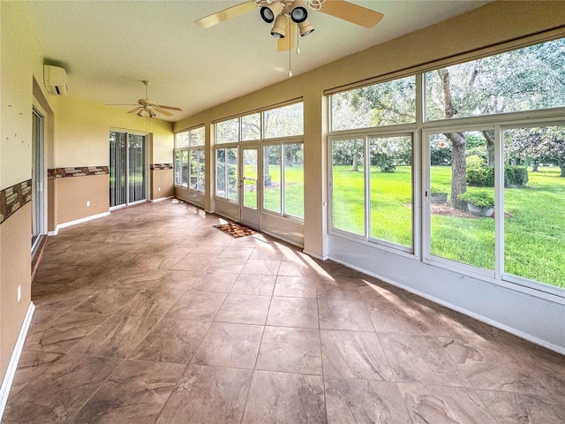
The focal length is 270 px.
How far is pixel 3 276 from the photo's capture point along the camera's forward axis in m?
1.78

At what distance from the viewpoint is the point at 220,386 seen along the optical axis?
178cm

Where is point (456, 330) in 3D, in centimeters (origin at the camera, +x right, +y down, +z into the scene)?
(154, 105, 242)

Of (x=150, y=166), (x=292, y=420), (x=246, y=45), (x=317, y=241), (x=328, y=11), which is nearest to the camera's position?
(x=292, y=420)

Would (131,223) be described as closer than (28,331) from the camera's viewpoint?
No

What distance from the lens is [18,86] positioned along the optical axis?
2123mm

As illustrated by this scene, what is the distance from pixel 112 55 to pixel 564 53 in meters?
4.96

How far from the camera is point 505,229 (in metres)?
2.51

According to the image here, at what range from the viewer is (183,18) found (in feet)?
9.34

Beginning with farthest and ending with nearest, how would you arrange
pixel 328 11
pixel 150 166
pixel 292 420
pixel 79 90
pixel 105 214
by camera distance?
1. pixel 150 166
2. pixel 105 214
3. pixel 79 90
4. pixel 328 11
5. pixel 292 420

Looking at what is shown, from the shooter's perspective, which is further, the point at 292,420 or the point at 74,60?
the point at 74,60

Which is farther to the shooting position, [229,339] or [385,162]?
[385,162]

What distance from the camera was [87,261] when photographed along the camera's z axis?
4012 millimetres

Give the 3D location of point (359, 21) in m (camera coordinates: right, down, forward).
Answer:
(0.57, -1.40, 2.02)

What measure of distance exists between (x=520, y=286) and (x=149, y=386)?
3026 mm

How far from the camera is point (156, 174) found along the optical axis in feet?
31.4

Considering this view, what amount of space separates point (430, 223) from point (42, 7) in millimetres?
4513

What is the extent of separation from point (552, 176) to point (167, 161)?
33.3 feet

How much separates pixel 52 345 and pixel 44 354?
0.35ft

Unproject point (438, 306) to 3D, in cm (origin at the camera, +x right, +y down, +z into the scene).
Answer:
(161, 98, 284)

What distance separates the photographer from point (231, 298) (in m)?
2.97

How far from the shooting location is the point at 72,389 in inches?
68.3

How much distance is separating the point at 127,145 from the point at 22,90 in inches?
270
